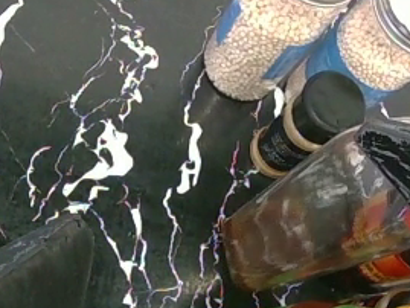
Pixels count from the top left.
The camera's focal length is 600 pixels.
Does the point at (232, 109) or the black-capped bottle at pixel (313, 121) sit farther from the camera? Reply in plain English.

The point at (232, 109).

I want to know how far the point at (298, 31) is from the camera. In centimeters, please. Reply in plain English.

Looks like 34.5 centimeters.

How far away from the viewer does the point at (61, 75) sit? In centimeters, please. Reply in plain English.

41.3 centimeters, roughly.

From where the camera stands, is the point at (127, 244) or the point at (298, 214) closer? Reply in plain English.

Going with the point at (298, 214).

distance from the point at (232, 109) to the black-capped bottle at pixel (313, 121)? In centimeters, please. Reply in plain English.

It comes to 11.2 centimeters.

